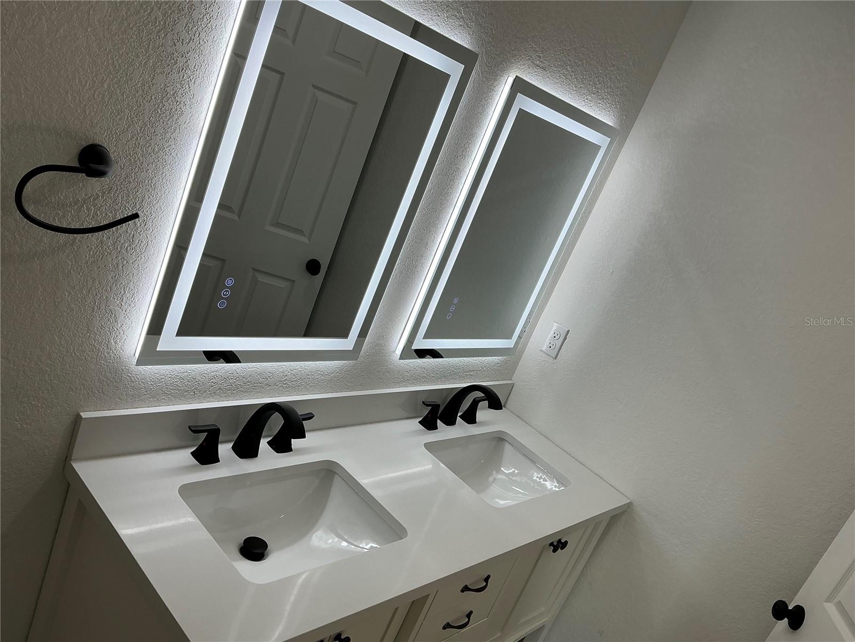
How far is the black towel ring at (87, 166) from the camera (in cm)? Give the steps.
Endpoints: (14, 205), (113, 161)
True size ≈ 17.2 cm
Size in pixels = √((113 - 14)² + (205 - 161)²) = 108 px
Focal length ≈ 690 px
Distance from the camera = focal length · true size / size in pixels = 690 · 17.2 / 108 = 109.9 cm
